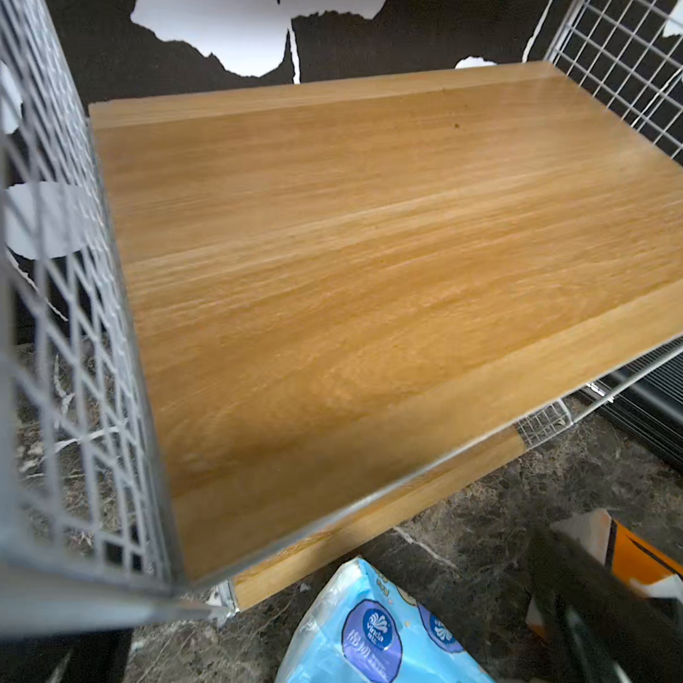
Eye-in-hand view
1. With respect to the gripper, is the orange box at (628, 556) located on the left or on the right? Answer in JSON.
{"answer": "right"}
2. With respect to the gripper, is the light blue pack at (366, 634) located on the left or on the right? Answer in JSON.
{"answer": "right"}
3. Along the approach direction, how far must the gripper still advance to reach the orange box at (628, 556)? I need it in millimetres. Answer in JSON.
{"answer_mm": 115}
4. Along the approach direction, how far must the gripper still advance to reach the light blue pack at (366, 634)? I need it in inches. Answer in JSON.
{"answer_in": 2.9}
